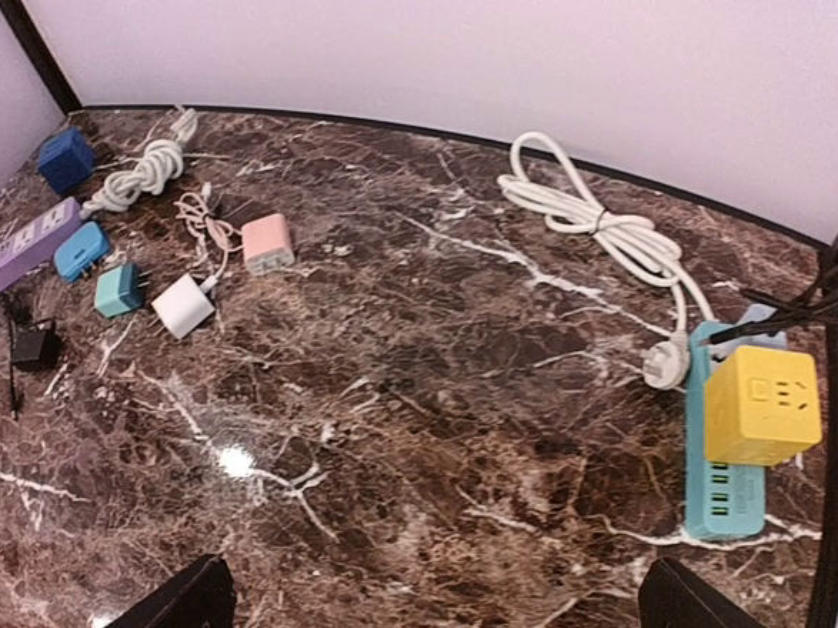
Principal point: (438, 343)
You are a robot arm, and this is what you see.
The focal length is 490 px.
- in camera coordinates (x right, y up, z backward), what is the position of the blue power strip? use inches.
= 7.5, -3.9, -10.9
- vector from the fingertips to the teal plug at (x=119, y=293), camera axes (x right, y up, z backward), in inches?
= -11.5, 3.9, -11.4
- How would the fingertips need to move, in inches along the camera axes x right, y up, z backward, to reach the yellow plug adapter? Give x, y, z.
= 7.4, 0.4, -5.7
